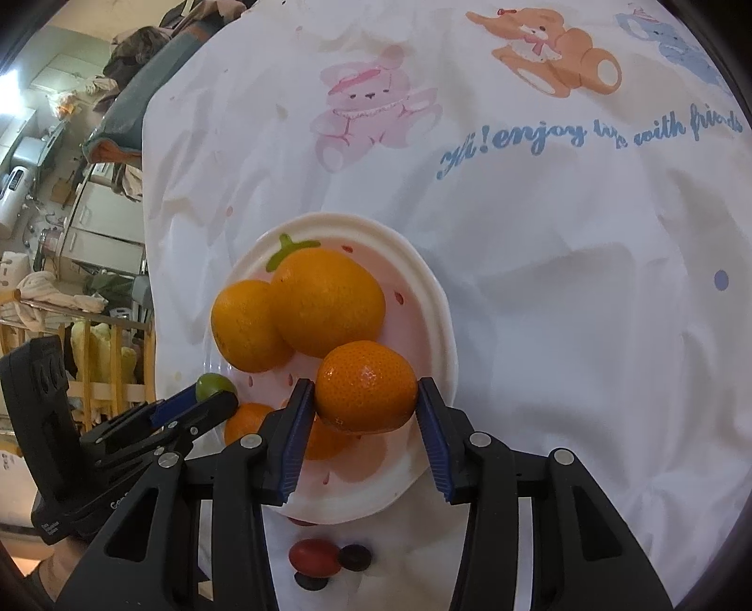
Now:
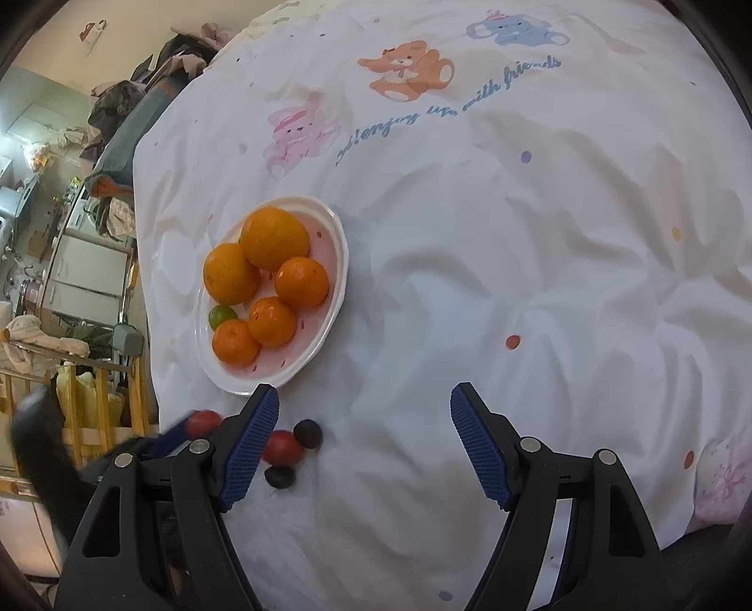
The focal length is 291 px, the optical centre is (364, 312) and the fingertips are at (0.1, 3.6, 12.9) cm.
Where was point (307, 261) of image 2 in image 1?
[378, 352]
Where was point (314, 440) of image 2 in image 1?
[361, 562]
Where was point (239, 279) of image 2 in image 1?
[265, 352]
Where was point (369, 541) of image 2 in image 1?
out of view
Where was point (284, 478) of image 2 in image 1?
[314, 585]
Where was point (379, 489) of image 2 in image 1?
out of view
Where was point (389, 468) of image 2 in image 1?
out of view
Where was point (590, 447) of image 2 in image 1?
out of view
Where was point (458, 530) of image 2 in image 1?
out of view
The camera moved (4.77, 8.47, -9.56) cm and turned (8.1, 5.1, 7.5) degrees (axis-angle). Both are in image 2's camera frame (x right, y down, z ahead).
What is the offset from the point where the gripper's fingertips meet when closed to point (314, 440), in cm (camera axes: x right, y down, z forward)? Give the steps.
Same point in image 1: (361, 562)
Lens distortion: too large to triangulate
Estimated depth ≈ 20.7 cm
Right of the camera ≈ -3.9 cm
Down from the camera ≈ 9.8 cm
From the fingertips = (right, down, depth) − fingertips = (-3.9, 9.8, 20.7) − (0.1, 3.6, 12.9) = (-4.0, 6.2, 7.8) cm
Would closing now pinch that exact spot? no
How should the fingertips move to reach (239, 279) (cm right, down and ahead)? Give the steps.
Same point in image 1: (265, 352)
Lens distortion: small
Corrected for the turn = (265, 352) rotated by (-8.1, -5.1, -7.5) degrees = (241, 413)
Parallax in y = 413 − 279 = 134 px
Pixels from centre = 413 − 312 = 101 px
Depth = (focal length × move down − pixels from centre × move ahead) ÷ parallax = (291 × 8.47 − 101 × (-9.56)) ÷ 134 = (2464.77 − (-965.56)) ÷ 134 = 3430.33 ÷ 134 = 25.6 cm
Right of the camera ≈ -11.8 cm
Down from the camera ≈ -3.1 cm
From the fingertips = (right, down, depth) − fingertips = (-11.8, -3.1, 25.6) − (0.1, 3.6, 12.9) = (-11.9, -6.7, 12.7) cm
Would closing now pinch that exact spot? no
